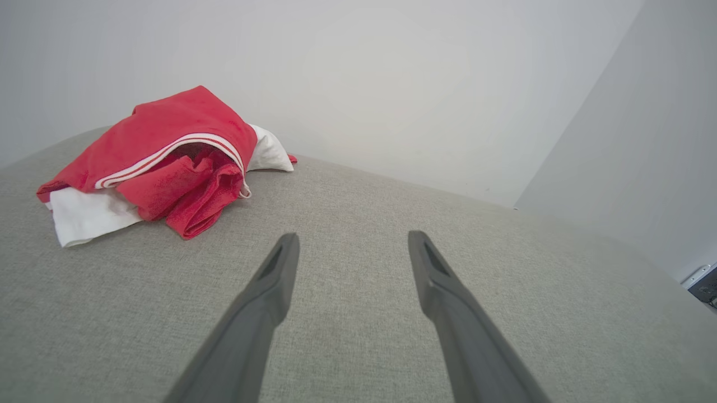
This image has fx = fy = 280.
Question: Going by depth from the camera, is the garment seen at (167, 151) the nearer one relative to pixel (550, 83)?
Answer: Yes.

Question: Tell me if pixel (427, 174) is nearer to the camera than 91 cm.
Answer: Yes.

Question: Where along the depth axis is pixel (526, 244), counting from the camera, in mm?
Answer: 385 mm.

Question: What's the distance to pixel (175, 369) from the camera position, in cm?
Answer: 17.1 cm.

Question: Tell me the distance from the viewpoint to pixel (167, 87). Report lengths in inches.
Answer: 22.9 in.

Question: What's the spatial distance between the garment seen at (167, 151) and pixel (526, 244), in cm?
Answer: 44.4 cm.

